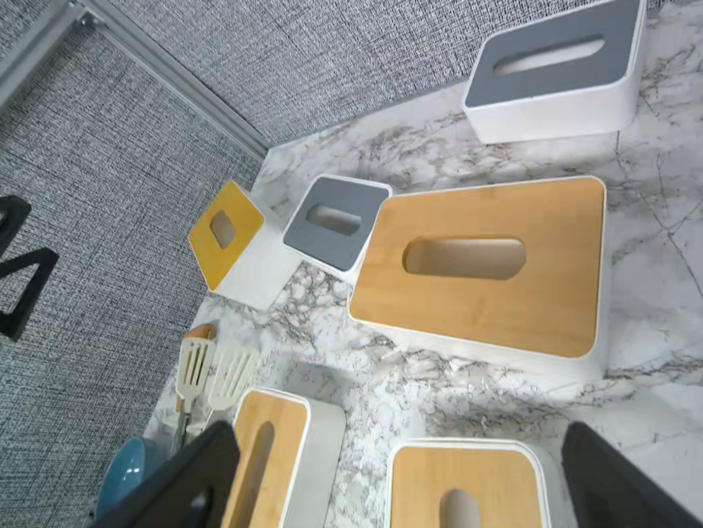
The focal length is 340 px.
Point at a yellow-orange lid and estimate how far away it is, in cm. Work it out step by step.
Location: (232, 204)
Edges: (199, 265), (248, 198)
Size in pixels = √((248 - 199)² + (265 - 198)²) = 83 px
Physical size ≈ 12.9 cm
Depth = focal length × physical size / size in pixels = 340 × 12.9 / 83 = 52.8 cm
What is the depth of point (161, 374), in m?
0.697
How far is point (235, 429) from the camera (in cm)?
40.4
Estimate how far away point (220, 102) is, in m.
0.781
